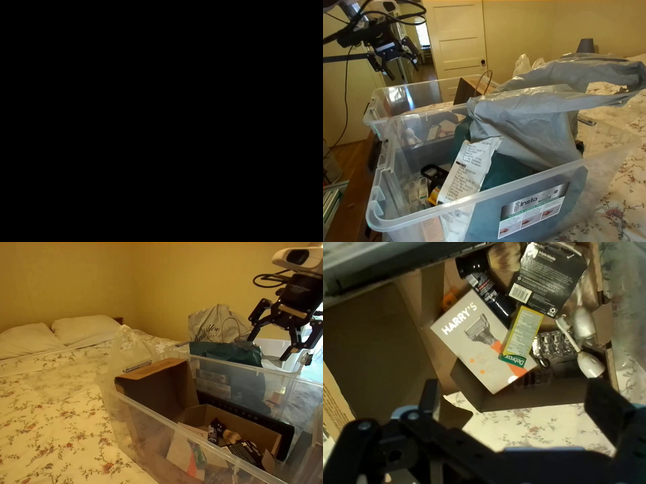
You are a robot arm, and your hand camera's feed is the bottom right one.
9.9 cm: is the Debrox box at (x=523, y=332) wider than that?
No.
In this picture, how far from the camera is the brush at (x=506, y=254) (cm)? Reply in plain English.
It's about 42.7 cm away.
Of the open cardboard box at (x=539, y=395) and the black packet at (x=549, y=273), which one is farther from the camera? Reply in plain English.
It's the open cardboard box.
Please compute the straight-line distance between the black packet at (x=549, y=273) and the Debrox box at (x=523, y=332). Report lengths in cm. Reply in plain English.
Looks like 10.6 cm.
